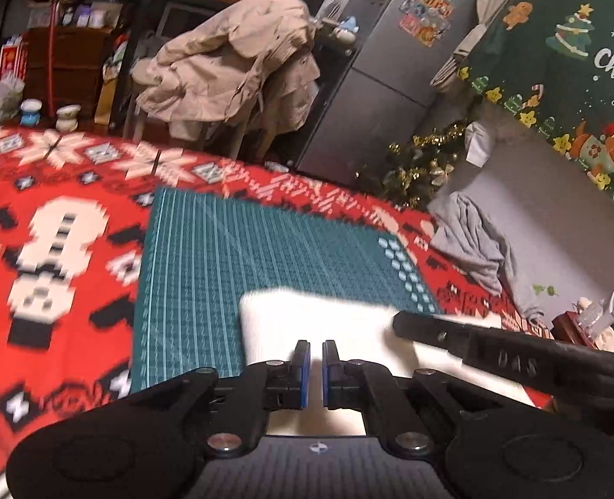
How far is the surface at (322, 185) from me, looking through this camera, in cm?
44.6
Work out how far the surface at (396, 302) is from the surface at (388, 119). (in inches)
56.1
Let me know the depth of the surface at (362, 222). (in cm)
41.4
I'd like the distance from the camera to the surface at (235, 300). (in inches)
8.9
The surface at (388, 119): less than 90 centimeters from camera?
No
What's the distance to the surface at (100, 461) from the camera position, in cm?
4.2
